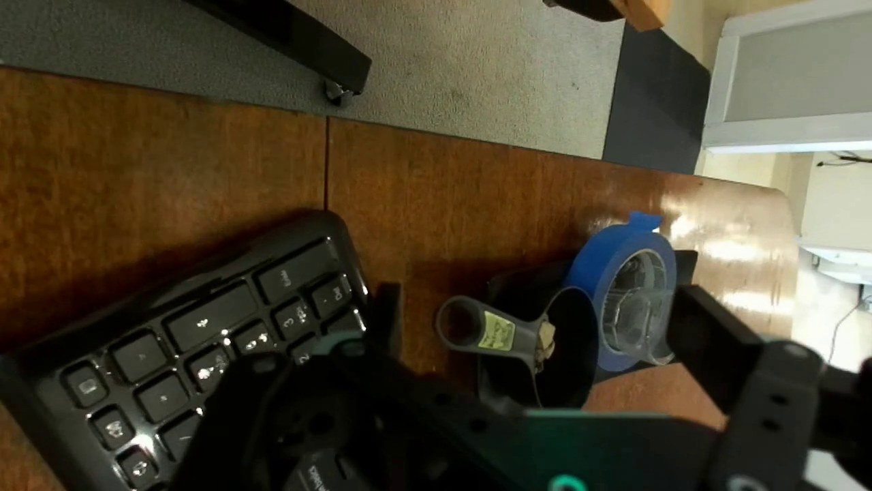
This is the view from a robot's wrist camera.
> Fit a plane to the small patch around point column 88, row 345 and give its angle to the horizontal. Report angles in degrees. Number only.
17
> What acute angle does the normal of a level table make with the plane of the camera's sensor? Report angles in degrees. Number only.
50
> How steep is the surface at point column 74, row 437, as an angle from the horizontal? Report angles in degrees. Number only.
13
